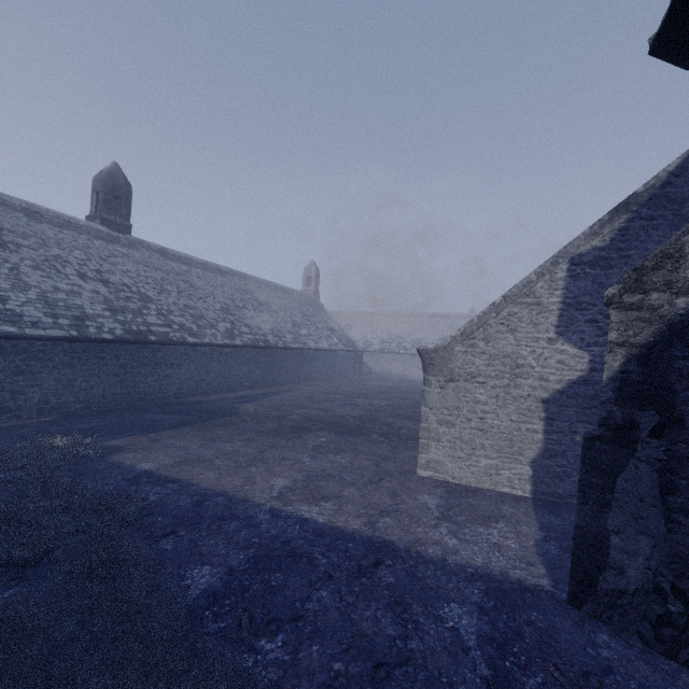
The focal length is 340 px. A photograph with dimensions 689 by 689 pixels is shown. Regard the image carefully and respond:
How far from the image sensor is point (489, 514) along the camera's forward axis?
698 cm

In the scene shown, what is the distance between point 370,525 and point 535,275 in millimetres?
6603

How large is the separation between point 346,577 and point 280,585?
0.90 m

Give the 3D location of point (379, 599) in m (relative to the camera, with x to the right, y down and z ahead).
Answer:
(0.45, 3.26, 4.41)

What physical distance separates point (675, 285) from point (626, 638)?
413 cm

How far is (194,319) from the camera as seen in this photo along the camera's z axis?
63.7 ft

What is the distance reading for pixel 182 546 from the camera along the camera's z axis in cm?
524

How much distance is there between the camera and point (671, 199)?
284 inches

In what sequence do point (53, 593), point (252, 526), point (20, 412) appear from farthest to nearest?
1. point (20, 412)
2. point (252, 526)
3. point (53, 593)

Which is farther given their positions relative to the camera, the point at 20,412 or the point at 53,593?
the point at 20,412

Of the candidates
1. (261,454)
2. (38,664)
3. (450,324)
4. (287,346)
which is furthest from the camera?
(450,324)

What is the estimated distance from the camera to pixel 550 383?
7.88 metres

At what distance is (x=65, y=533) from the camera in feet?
16.3

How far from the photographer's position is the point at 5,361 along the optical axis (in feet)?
36.4

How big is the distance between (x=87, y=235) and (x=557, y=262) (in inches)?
854

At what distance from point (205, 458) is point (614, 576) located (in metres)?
8.56

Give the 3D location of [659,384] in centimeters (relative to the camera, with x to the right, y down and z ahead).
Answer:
(361, 46, 395)

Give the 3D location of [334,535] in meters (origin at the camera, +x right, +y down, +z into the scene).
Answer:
(-0.17, 3.22, 5.81)

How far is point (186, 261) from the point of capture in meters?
24.5

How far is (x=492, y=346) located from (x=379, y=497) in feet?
14.5

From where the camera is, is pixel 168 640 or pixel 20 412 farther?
pixel 20 412

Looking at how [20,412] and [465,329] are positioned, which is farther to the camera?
[20,412]

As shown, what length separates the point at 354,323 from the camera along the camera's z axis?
53469 mm
